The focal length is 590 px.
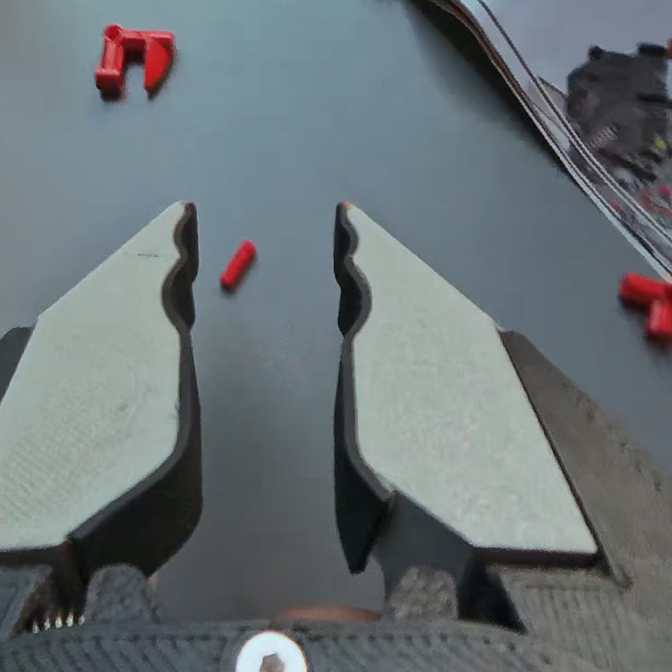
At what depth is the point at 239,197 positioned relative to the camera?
183 millimetres

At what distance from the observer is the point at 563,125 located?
196 mm

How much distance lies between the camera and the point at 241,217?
0.594 ft

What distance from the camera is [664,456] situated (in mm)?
180

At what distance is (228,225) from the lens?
180 mm

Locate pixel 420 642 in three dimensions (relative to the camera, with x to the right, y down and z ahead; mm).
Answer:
(7, 26, 57)

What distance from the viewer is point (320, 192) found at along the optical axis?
0.611 feet

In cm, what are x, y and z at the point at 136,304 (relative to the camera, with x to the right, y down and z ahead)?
(-3.4, -0.6, 9.6)

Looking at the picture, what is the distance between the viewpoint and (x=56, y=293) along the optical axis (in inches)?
6.63

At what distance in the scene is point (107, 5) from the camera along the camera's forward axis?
19.3cm

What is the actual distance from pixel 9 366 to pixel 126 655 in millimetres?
48

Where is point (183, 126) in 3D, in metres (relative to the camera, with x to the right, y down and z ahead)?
(-0.053, -0.071, 0.186)

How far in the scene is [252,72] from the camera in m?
0.19
